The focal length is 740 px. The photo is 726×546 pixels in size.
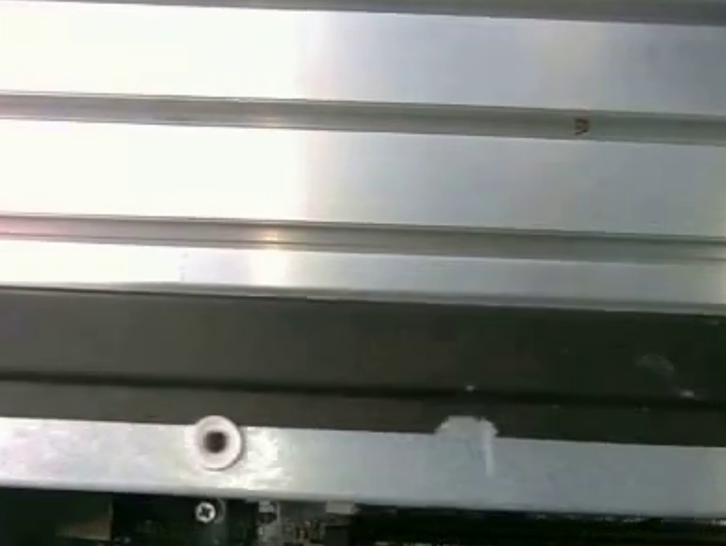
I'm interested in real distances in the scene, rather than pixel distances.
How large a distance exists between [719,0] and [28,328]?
0.25 metres

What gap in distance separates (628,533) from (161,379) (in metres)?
0.17

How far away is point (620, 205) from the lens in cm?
23.9

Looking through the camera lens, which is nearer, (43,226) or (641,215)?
(641,215)

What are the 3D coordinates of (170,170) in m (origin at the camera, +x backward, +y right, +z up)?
(-0.257, -0.063, 0.033)

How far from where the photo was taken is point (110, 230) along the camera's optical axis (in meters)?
0.26

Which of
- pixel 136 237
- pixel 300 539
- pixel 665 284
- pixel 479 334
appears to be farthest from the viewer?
pixel 136 237

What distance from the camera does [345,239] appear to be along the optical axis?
0.25 meters

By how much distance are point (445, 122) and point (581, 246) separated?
61 millimetres

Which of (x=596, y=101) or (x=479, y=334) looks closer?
(x=479, y=334)

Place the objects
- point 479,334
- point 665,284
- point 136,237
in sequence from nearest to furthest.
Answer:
point 479,334 → point 665,284 → point 136,237

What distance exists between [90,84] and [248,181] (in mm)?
61

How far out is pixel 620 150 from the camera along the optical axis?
241 millimetres

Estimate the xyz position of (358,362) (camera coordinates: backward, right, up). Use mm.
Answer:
(-66, 0, -8)

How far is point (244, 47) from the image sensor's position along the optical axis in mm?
258

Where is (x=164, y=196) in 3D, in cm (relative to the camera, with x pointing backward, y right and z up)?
(-25.6, -6.4, 2.4)

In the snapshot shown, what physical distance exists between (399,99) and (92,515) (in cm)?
15.5

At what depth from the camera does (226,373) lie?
0.07 metres

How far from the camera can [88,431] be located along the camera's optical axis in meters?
0.07

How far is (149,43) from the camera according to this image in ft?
0.86

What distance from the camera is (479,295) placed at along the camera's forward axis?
0.794ft

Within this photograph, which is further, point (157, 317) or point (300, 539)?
point (300, 539)
